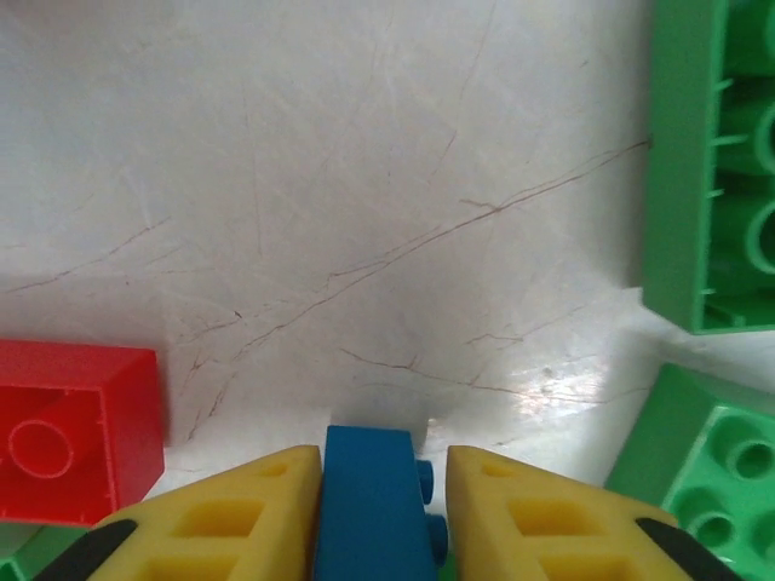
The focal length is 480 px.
Lateral offset, tool tip to the green brick at pixel (698,453), in m?
Answer: right 0.060 m
Lateral offset, tool tip to the blue lego at pixel (378,535), in m?
Answer: left 0.001 m
In the gripper's frame of reference, is the green brick at pixel (698,453) up or down from the jaws' axis, and how much, in m?
Answer: up 0.006 m
